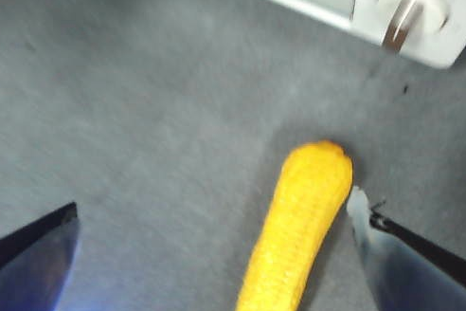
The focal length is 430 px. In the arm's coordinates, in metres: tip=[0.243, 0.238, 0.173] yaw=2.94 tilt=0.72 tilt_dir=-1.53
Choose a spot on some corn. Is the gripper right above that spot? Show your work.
Corn: at (297, 238)
Going straight down, the gripper lands at: (263, 245)
Error right in the image ≈ 0.022 m
Error up in the image ≈ 0.003 m
Image right, in the arm's axes = (cos(yaw), sin(yaw)) = (cos(2.94), sin(2.94)) = (-0.980, 0.200)
Image up, in the arm's axes = (-sin(yaw), cos(yaw)) = (-0.200, -0.980)
Move = error right * image right + error up * image up = 0.022 * (-0.980, 0.200) + 0.003 * (-0.200, -0.980) = (-0.022, 0.001) m
Goal = tip + move = (0.243, 0.238) + (-0.022, 0.001) = (0.221, 0.239) m
Length of the move = sqrt((-0.022)^2 + 0.001^2) = 0.022 m
Lined up (within 0.02 m)? 0.022 >= 0.02, so no
